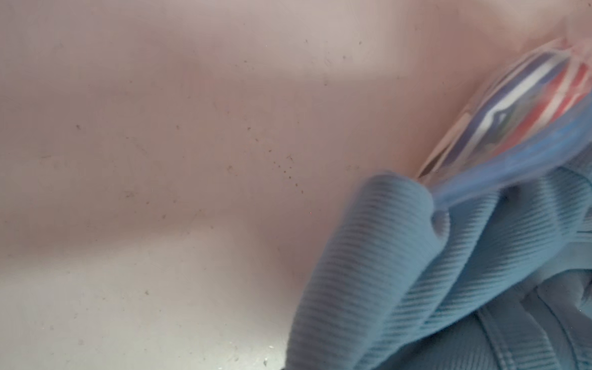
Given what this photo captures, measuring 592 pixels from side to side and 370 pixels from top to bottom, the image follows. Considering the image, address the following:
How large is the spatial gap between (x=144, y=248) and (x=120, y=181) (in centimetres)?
2.9

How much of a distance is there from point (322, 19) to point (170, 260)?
0.141 m

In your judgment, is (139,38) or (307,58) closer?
(139,38)

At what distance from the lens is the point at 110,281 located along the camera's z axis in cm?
14.3

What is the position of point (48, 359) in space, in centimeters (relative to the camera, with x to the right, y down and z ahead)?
(-9.9, 6.6, 13.3)

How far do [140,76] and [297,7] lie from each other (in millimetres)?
87

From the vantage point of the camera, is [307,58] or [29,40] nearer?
[29,40]

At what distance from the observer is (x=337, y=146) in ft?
0.617

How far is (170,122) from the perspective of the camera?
15.5 centimetres

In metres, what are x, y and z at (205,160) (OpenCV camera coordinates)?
(-0.043, -0.011, 0.160)

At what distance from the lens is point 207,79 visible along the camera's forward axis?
0.162m

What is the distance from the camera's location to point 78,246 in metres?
0.139

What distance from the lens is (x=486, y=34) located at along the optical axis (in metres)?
0.238

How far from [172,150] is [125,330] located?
7.7 centimetres

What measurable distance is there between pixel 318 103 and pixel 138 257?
0.114 m

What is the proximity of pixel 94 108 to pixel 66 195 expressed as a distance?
3.6 centimetres

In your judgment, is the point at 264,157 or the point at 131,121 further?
the point at 264,157

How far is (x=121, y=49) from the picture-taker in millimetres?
149

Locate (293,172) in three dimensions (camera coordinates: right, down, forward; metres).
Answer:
(-0.001, -0.006, 0.177)

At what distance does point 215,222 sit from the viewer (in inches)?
6.32

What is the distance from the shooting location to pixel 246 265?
0.166m
